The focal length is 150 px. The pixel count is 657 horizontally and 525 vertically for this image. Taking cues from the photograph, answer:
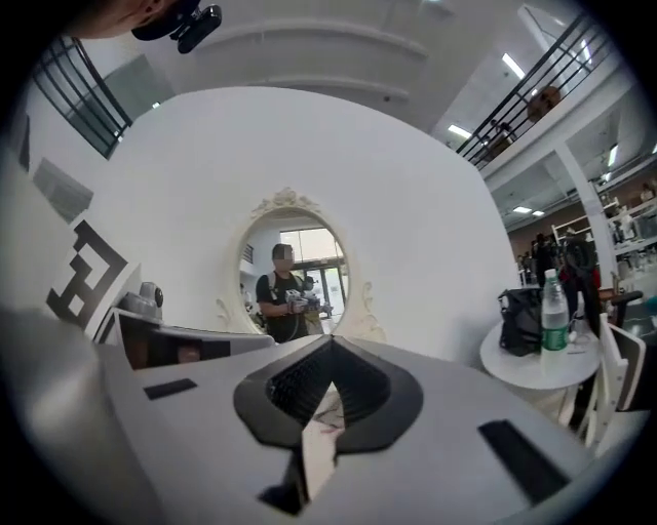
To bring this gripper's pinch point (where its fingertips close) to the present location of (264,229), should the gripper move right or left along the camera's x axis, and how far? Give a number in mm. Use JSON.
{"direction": "left", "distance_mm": 275}

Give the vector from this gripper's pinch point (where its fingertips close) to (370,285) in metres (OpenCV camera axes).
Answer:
(0.161, 0.035, 0.488)

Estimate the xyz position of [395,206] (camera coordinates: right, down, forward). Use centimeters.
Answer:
(32.1, -28.0, 70.9)

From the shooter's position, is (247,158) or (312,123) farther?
(312,123)

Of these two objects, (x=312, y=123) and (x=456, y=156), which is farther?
(x=456, y=156)

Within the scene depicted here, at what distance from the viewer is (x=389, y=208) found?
2.295 feet

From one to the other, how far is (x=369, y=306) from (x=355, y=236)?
0.940 ft

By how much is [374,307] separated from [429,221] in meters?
0.548

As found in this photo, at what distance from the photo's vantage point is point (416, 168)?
821 millimetres

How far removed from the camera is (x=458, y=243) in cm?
73.9

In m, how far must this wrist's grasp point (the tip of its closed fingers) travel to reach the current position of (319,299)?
0.497

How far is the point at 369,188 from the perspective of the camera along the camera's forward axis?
0.708 m

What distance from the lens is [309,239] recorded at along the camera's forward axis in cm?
64.0

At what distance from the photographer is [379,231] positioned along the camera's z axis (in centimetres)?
66.0

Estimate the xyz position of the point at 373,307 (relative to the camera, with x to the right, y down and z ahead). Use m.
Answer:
(0.165, 0.171, 0.579)

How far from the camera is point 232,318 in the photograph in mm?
507

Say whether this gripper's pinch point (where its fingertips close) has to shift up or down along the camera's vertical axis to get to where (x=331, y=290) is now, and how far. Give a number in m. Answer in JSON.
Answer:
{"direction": "down", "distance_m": 0.056}

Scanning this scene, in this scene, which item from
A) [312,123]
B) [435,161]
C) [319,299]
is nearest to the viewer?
[319,299]

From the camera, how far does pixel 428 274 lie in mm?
656

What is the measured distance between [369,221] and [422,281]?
362 millimetres

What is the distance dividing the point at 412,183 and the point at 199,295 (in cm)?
118.4

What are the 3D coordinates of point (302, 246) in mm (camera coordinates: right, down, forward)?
(-117, -68, 630)

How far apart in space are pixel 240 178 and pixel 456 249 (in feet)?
3.830

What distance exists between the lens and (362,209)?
0.671m

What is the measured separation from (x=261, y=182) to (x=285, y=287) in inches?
19.21

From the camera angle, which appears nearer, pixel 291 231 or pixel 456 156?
pixel 291 231

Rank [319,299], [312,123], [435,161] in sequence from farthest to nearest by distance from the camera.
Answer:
1. [435,161]
2. [312,123]
3. [319,299]
